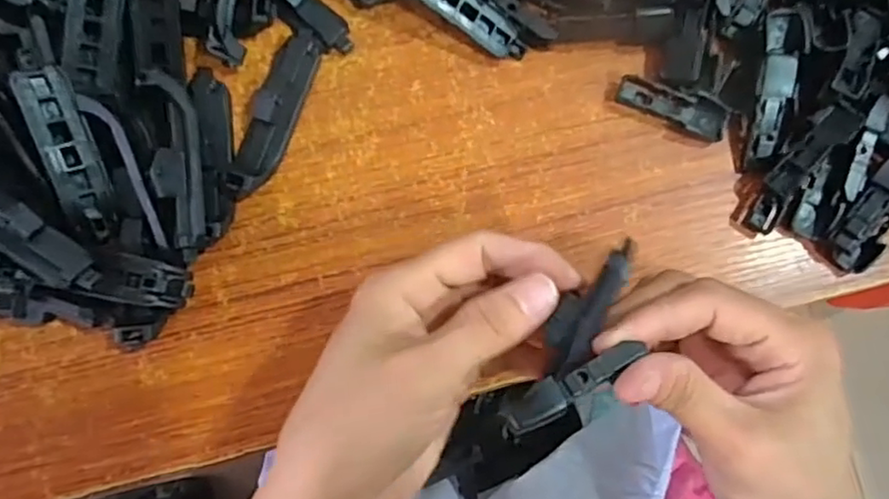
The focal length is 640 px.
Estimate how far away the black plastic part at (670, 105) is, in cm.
29.3
